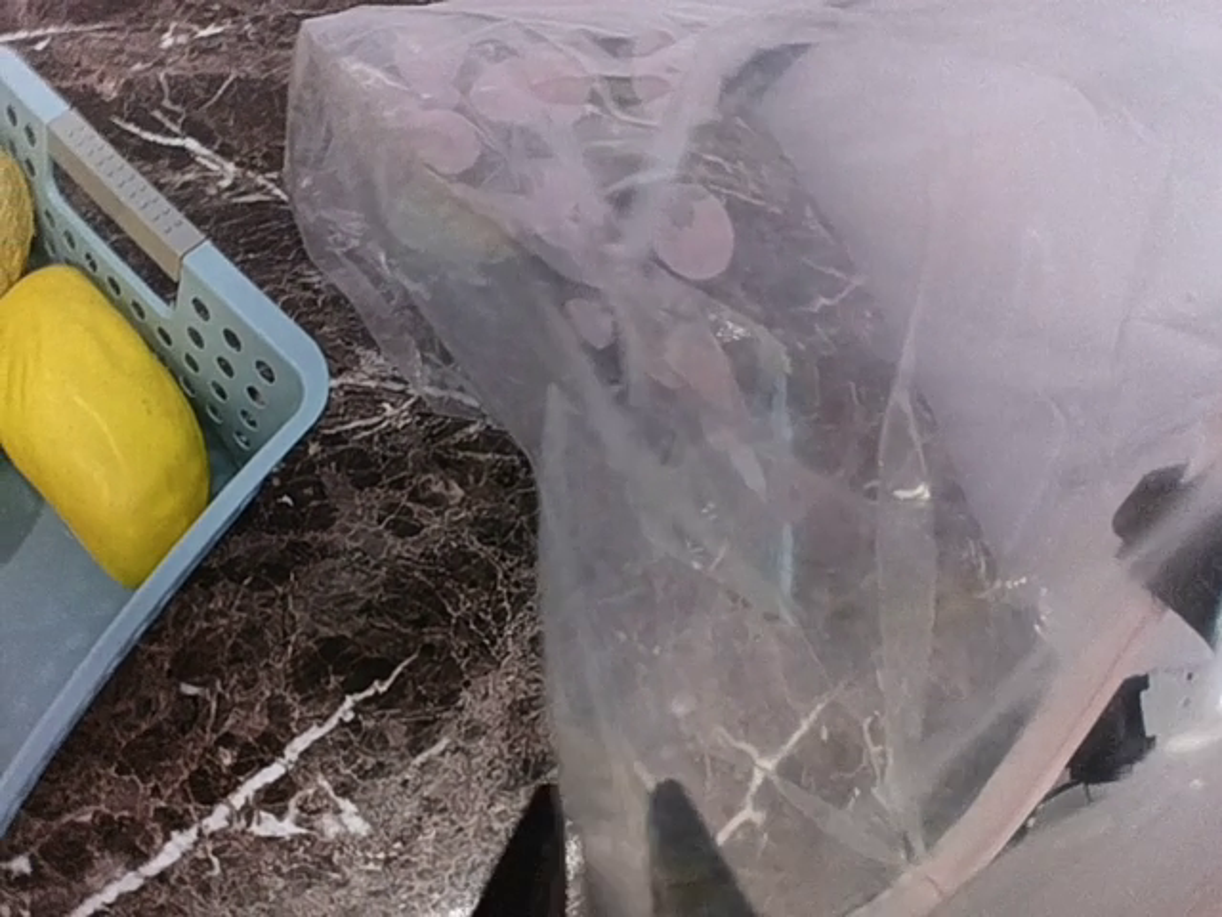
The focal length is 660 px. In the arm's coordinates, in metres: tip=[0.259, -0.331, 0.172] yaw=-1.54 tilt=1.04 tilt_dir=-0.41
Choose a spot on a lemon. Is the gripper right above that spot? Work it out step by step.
Lemon: pixel (100, 428)
Where the gripper would land: (352, 778)
Error right in the picture ≈ -0.105 m
Error up in the picture ≈ 0.086 m
Picture right, in the arm's axes = (cos(yaw), sin(yaw)) = (cos(-1.54), sin(-1.54)) = (0.031, -1.000)
Picture up, in the arm's axes = (-sin(yaw), cos(yaw)) = (1.000, 0.031)
Move = error right × picture right + error up × picture up = -0.105 × (0.031, -1.000) + 0.086 × (1.000, 0.031) = (0.083, 0.108) m
New position = tip + move = (0.259, -0.331) + (0.083, 0.108) = (0.342, -0.223) m
Length of the move = √(0.083² + 0.108²) = 0.136 m
Lined up (within 0.02 m)? 0.136 ≥ 0.02, so no
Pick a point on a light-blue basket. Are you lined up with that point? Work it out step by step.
Light-blue basket: pixel (252, 371)
Where the gripper would land: (352, 778)
Error right in the picture ≈ -0.063 m
Error up in the picture ≈ 0.113 m
Picture right, in the arm's axes = (cos(yaw), sin(yaw)) = (cos(-1.54), sin(-1.54)) = (0.031, -1.000)
Picture up, in the arm's axes = (-sin(yaw), cos(yaw)) = (1.000, 0.031)
Move = error right × picture right + error up × picture up = -0.063 × (0.031, -1.000) + 0.113 × (1.000, 0.031) = (0.111, 0.067) m
New position = tip + move = (0.259, -0.331) + (0.111, 0.067) = (0.370, -0.264) m
Length of the move = √(0.111² + 0.067²) = 0.130 m
Lined up (within 0.02 m)? 0.130 ≥ 0.02, so no
